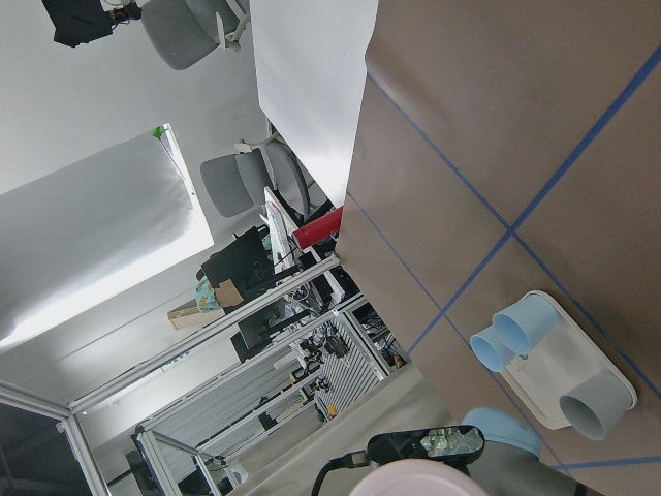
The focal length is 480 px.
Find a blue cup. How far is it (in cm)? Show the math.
Position in the image: (527, 320)
Edge pixels: (503, 342), (545, 300)
Apparent span = √((545 - 503)² + (342 - 300)²) = 59 px
Physical span ≈ 9.6 cm
Depth = focal length · physical span / apparent span = 480 · 9.6 / 59 = 78.1 cm
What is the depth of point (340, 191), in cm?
155.8
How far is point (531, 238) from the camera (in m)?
0.73
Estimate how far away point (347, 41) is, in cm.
109.9
